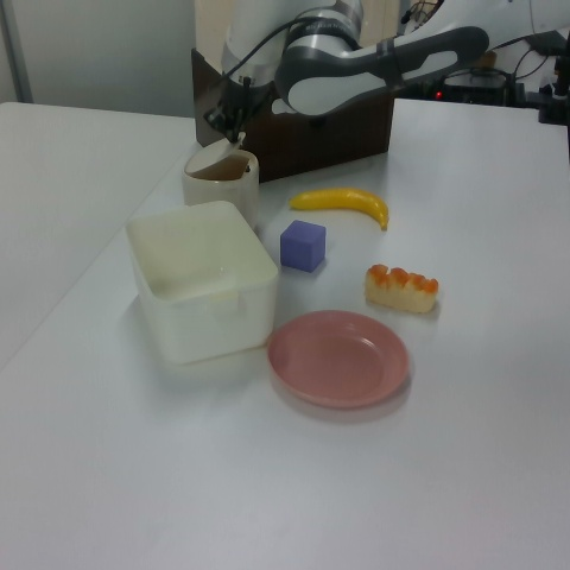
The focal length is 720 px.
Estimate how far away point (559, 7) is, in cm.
81.4
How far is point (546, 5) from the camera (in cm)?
81.6
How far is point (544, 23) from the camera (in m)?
0.84
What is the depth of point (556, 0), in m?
0.81
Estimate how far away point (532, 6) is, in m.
0.82
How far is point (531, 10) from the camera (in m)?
0.82
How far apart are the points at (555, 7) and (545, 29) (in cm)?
3.5
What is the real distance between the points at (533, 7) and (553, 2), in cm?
2.1
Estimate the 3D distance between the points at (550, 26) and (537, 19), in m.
0.02
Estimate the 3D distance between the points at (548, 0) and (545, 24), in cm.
3.2
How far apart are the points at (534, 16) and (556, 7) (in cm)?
2.3
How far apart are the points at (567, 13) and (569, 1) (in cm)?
1.5
